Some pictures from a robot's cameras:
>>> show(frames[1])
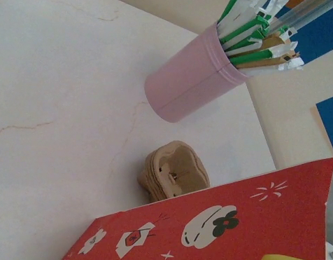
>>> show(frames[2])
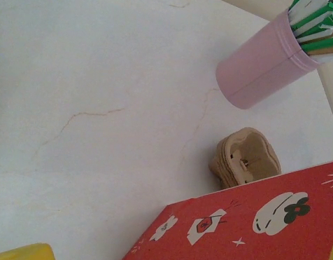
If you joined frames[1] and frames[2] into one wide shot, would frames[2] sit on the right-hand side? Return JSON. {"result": "no"}
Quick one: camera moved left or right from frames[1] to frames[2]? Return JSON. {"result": "left"}
